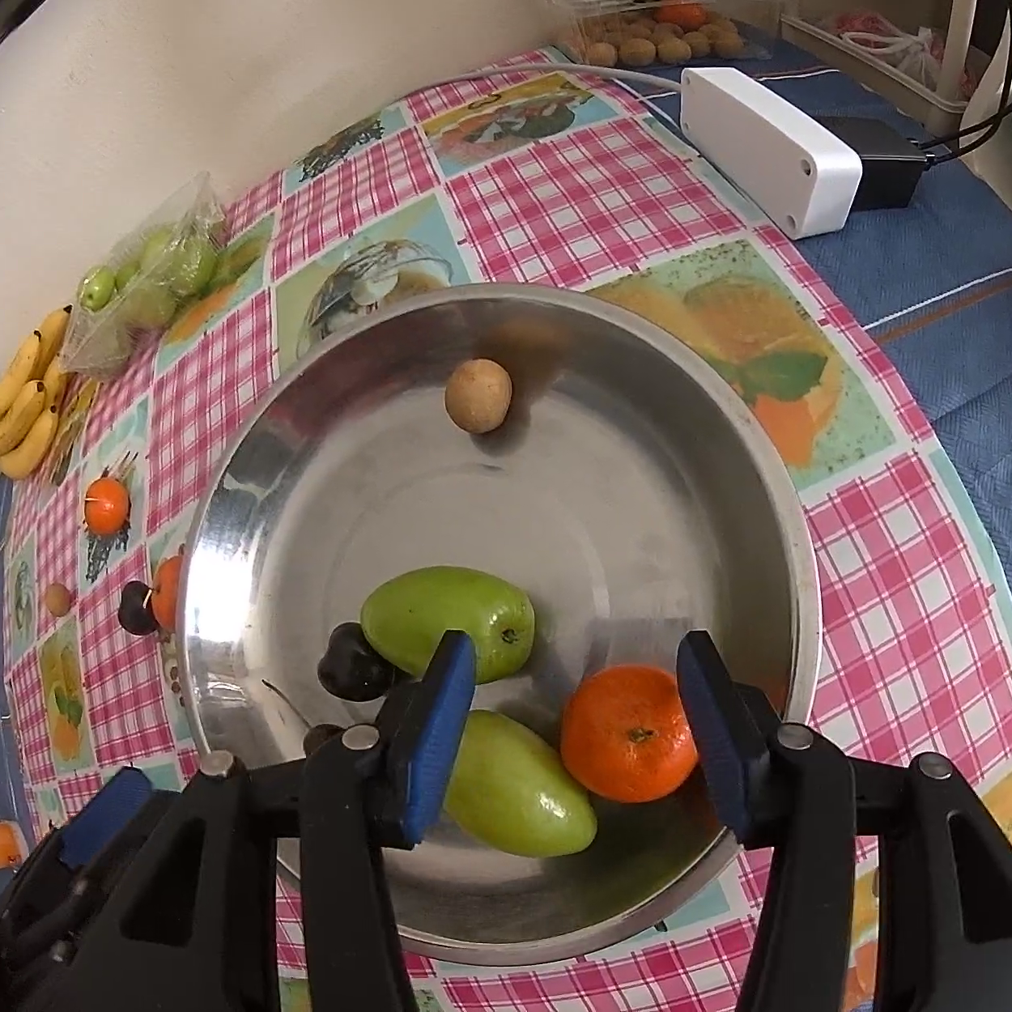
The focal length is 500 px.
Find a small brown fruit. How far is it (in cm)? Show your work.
Location: (478, 394)
Edges: (461, 430), (495, 362)
Size in pixels = sqrt((495 - 461)^2 + (430 - 362)^2) = 76 px
True size ≈ 2.7 cm
Depth = focal length * true size / size in pixels = 500 * 2.7 / 76 = 17.8 cm
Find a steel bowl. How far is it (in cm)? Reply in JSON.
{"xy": [575, 493], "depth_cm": 17.1}
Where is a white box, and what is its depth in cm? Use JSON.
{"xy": [769, 149], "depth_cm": 16.4}
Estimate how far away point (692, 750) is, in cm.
11.7
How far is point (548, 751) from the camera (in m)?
0.127
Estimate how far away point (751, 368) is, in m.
0.173
